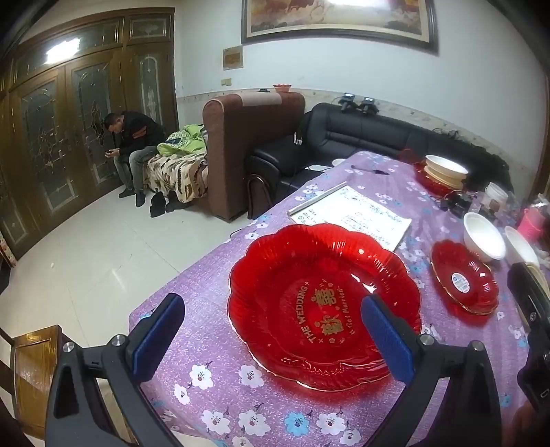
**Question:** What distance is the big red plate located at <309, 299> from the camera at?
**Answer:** Around 23.1 cm

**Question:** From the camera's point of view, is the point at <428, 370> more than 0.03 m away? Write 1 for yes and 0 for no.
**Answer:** 1

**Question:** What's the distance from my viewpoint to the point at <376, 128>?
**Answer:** Around 127.9 cm

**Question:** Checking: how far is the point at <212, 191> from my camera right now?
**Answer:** Around 147.1 cm

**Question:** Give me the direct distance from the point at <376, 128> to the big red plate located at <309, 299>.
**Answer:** Around 152.0 cm

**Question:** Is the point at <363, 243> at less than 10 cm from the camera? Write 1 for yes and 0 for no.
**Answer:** 0

